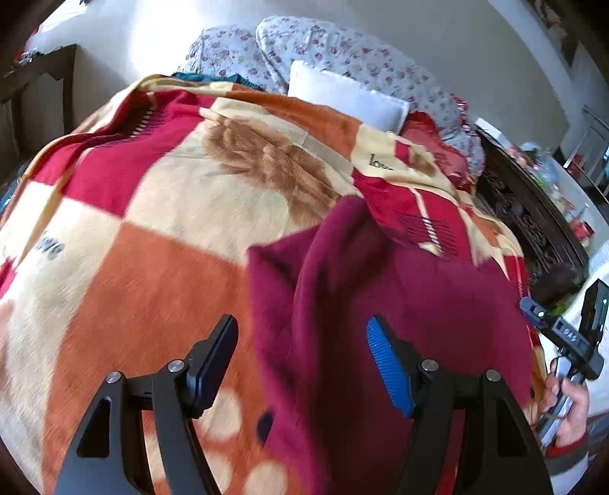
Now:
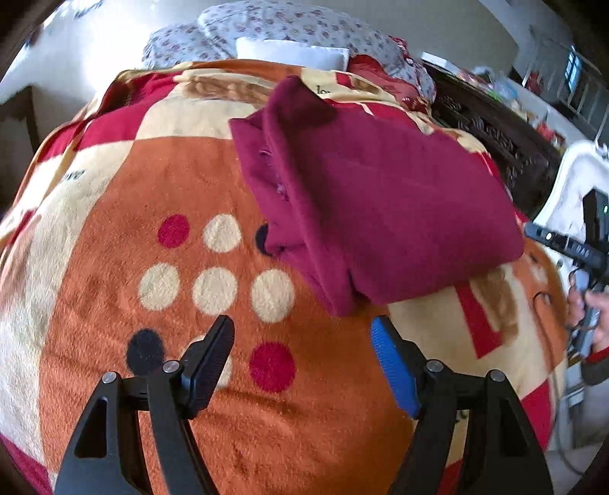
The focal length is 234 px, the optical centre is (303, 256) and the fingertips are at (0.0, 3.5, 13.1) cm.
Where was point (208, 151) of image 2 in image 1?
[214, 282]
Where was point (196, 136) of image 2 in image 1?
[201, 249]
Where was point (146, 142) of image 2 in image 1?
[136, 233]
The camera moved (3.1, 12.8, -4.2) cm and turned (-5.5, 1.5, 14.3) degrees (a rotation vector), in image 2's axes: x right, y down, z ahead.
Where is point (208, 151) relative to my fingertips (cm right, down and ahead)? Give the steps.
Match in image 1: (214, 282)
Lens distortion: too large to triangulate
Depth ≈ 21.0 cm
Right of the camera ≈ -9.7 cm
Down from the camera ≈ -10.8 cm
Offset = (right, down, depth) - fingertips = (-9.7, -10.8, 21.0) - (0.0, 3.5, 13.1) = (-9.7, -14.3, 7.9) cm
Would the fingertips close on that exact spot? no
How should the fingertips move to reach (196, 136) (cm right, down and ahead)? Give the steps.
Match in image 1: (201, 249)
Lens distortion: too large to triangulate
Depth ≈ 21.1 cm
Right of the camera ≈ -11.6 cm
Down from the camera ≈ -12.9 cm
Offset = (right, down, depth) - fingertips = (-11.6, -12.9, 21.1) - (0.0, 3.5, 13.1) = (-11.6, -16.4, 8.0) cm
Would the fingertips close on that exact spot? no
